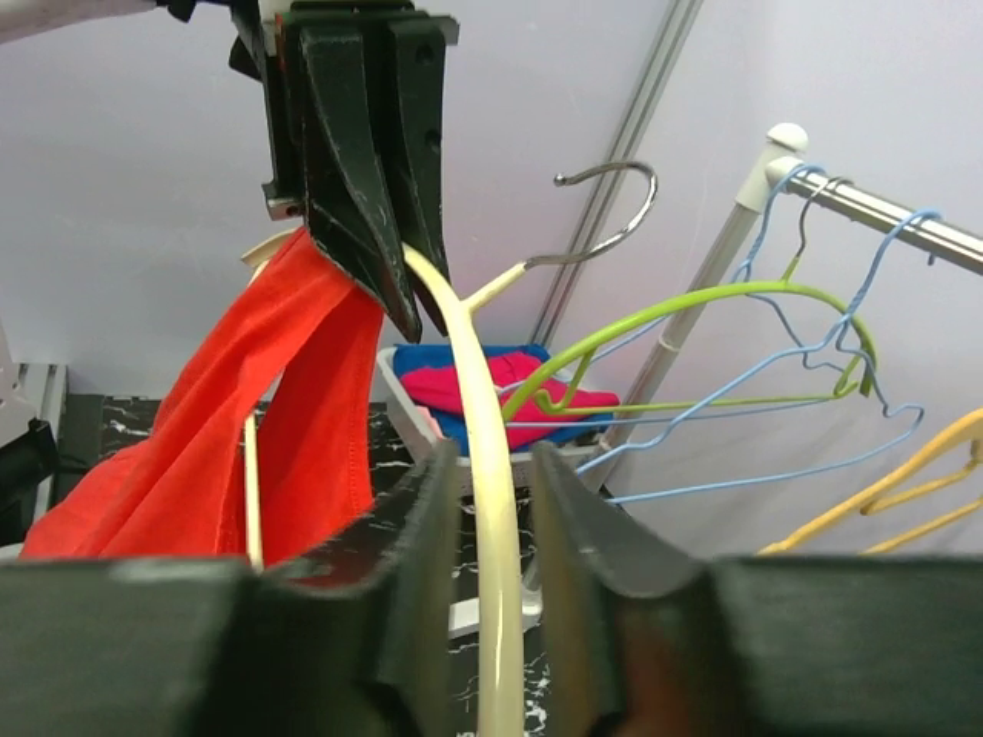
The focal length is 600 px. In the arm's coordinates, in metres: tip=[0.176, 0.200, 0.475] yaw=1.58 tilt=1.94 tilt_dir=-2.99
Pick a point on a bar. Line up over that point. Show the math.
Bar: at (873, 203)
Where the gripper would land: (482, 471)
Gap right in the image ≈ 0.238 m
Gap up in the image ≈ 0.285 m
Image right, in the arm's axes = (cos(yaw), sin(yaw)) = (cos(1.58), sin(1.58)) = (-0.009, 1.000)
Image up, in the arm's axes = (-sin(yaw), cos(yaw)) = (-1.000, -0.009)
Move = gap right · image right + gap up · image up = 0.238 · (-0.009, 1.000) + 0.285 · (-1.000, -0.009) = (-0.287, 0.235) m
Goal = tip + move = (0.176, 0.200) + (-0.287, 0.235) = (-0.111, 0.435) m
Distance to move = √((-0.287)² + 0.235²) = 0.371 m
Lined up already (within 0.02 m)? 0.371 ≥ 0.02, so no
